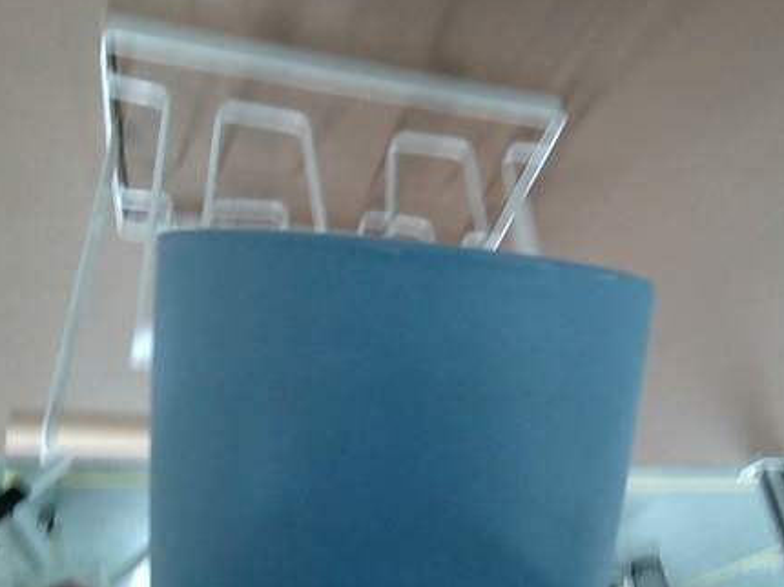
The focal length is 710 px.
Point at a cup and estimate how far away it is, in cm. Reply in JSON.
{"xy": [394, 494], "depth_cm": 8.6}
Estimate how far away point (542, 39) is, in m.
0.339
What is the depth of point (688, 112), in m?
0.388
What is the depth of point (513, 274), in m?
0.084
